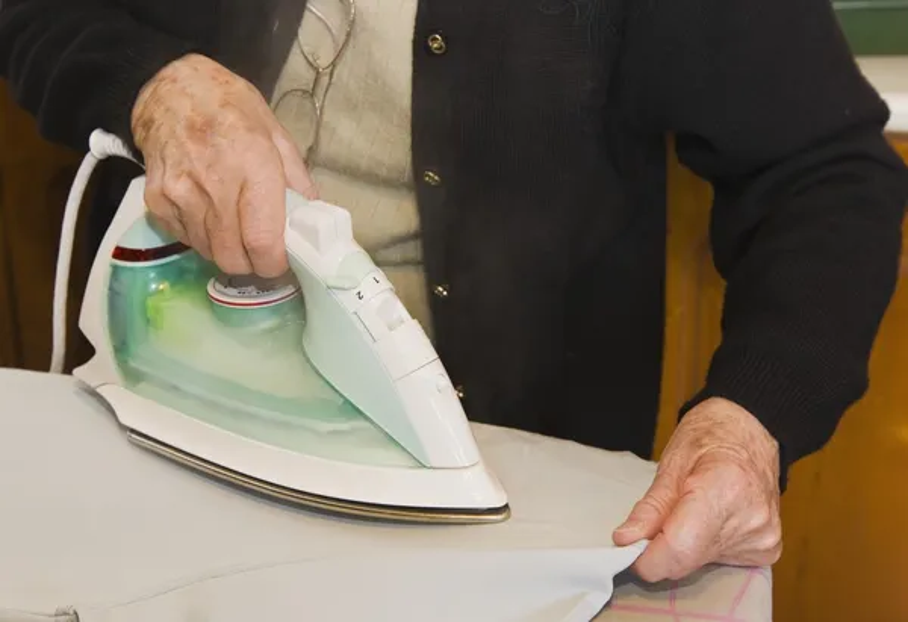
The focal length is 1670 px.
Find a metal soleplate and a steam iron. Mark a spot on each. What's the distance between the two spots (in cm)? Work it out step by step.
Metal soleplate: at (326, 500), depth ≈ 84.2 cm
Steam iron: at (274, 368), depth ≈ 91.4 cm
Difference across the image ≈ 7.2 cm
Depth difference = 91.4 − 84.2 = 7.2 cm
Distance = √(difference across the image² + depth difference²) = √(7.2² + 7.2²) = 10.2 cm
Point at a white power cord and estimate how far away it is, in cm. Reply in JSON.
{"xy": [68, 236], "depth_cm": 100.9}
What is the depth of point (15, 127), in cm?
132.7
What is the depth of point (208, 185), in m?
0.88
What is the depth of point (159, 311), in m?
0.96
